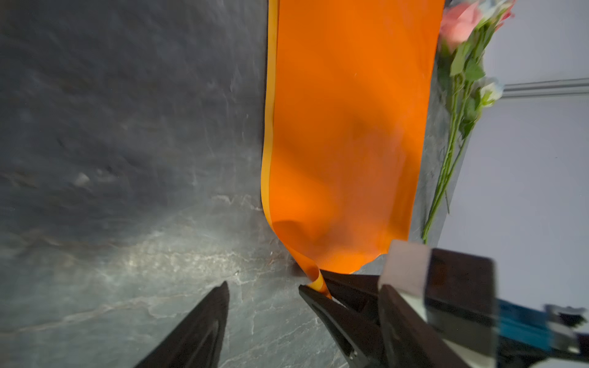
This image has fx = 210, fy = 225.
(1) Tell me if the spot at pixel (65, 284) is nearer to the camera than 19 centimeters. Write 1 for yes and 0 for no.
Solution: 1
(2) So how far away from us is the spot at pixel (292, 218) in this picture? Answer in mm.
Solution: Around 194 millimeters.
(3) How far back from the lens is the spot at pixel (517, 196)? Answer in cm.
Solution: Roughly 58 centimeters.
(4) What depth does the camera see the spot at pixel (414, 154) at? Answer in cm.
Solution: Roughly 33 centimeters.
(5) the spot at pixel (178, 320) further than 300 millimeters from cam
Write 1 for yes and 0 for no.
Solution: 0
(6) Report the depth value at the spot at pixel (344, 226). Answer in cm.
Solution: Estimated at 25 centimeters.
